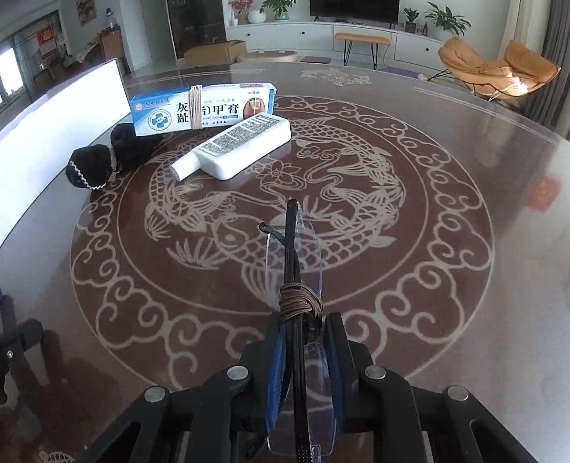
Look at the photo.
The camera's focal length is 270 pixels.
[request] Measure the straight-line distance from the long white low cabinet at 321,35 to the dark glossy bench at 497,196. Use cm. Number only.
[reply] 274
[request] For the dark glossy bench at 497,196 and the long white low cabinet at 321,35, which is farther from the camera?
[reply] long white low cabinet
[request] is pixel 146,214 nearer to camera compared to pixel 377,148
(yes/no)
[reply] yes
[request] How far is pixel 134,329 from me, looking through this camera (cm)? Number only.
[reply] 13
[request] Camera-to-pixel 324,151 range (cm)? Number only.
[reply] 23
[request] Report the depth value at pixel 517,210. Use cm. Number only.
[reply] 17
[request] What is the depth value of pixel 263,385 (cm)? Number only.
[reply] 7
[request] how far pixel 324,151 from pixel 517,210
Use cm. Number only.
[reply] 18
